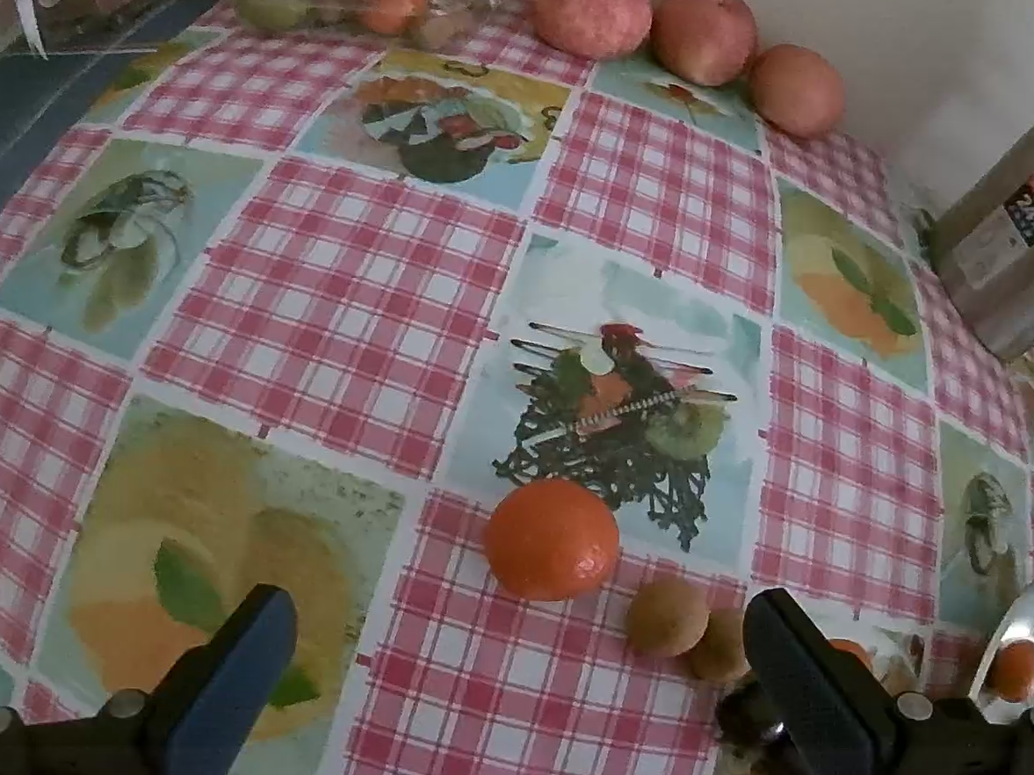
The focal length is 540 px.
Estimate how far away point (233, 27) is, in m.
0.253
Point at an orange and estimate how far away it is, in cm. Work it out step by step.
Pixel: (552, 537)
Edges: (487, 562), (615, 519)
Apparent size = √((615 − 487)² + (562 − 519)²) = 135 px
True size ≈ 3.8 cm
Distance from the camera = focal length × true size ÷ apparent size = 540 × 3.8 ÷ 135 = 15.2 cm
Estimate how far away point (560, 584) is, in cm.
14.7
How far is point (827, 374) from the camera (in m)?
0.227
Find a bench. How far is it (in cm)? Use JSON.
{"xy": [347, 286], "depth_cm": 19.7}
